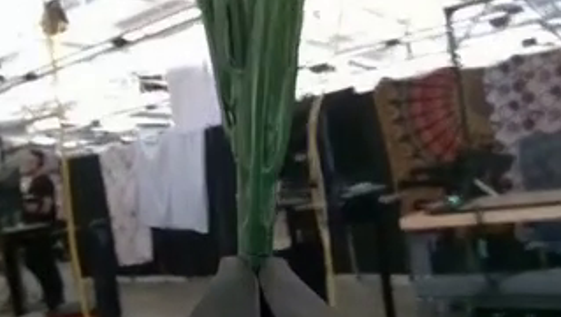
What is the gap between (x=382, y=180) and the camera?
304.4cm

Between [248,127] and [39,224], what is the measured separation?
3967 mm

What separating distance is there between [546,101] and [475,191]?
2.109ft

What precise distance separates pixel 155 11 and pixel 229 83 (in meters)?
4.725

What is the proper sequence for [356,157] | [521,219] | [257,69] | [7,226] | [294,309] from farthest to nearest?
[7,226] > [356,157] > [521,219] > [257,69] > [294,309]

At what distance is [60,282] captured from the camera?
3839 millimetres

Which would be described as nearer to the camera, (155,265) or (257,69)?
(257,69)

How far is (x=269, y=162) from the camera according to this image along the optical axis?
4.32 inches

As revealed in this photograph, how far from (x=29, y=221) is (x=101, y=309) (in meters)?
1.258

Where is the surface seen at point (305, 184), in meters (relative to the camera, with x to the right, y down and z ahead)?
(0.113, 0.132, 2.907)

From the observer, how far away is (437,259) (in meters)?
2.689

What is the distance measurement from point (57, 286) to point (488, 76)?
3060mm

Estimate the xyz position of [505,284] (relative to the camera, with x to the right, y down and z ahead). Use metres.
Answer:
(0.939, 0.537, 2.518)

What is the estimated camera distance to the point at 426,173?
296.6 centimetres

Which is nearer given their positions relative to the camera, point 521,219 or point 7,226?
point 521,219

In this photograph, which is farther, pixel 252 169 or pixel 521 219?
pixel 521 219

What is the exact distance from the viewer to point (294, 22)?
0.362 ft

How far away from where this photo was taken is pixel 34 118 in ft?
15.275

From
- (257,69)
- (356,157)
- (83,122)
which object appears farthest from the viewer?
(83,122)

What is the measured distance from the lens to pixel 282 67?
11.0 centimetres

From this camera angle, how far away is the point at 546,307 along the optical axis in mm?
2248

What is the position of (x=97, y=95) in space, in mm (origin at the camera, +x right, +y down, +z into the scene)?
(-1593, -544, 4790)

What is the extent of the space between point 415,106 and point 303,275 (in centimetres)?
111.3
